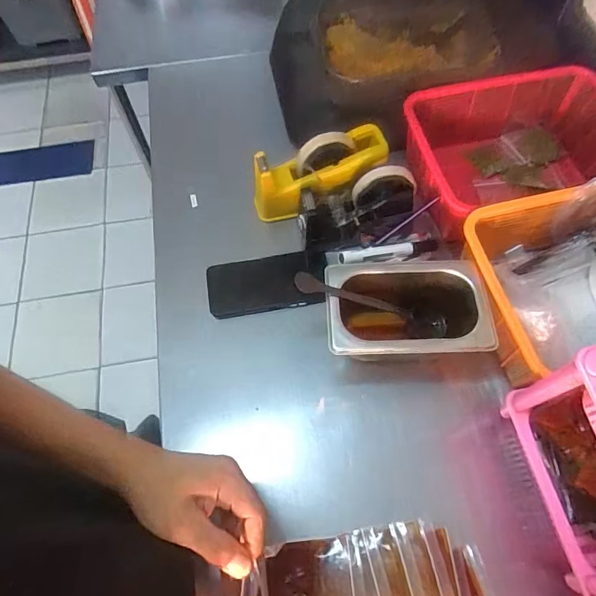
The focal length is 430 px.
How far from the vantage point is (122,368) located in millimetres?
1454

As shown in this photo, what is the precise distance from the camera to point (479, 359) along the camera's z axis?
1.792 feet

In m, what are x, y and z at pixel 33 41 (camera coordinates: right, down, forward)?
(-1.249, -1.209, 2.038)

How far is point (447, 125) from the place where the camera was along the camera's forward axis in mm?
671

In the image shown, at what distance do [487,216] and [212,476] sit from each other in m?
0.425

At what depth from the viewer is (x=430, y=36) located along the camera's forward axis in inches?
31.61

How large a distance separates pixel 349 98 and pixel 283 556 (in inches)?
27.57

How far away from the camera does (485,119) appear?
681 mm

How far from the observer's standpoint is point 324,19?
0.805 m

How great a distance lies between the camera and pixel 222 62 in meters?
0.813

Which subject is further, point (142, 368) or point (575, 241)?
point (142, 368)

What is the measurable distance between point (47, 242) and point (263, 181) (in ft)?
4.702

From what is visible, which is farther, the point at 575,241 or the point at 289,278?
the point at 289,278

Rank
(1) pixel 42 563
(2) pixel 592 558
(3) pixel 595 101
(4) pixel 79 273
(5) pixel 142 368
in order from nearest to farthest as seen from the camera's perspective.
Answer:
(1) pixel 42 563 < (2) pixel 592 558 < (3) pixel 595 101 < (5) pixel 142 368 < (4) pixel 79 273

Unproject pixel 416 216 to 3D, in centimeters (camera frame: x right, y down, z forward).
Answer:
(15.9, -11.0, 58.2)

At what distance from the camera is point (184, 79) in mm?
855

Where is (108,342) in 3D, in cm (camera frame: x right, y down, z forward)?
(-66.7, 15.5, 152.5)

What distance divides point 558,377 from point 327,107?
604mm

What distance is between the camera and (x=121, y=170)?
176.9 centimetres

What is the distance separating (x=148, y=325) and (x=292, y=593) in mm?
1246

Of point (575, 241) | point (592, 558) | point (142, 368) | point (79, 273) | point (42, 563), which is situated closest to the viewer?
point (42, 563)

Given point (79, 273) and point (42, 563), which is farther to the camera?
point (79, 273)

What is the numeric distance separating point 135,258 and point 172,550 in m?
1.342
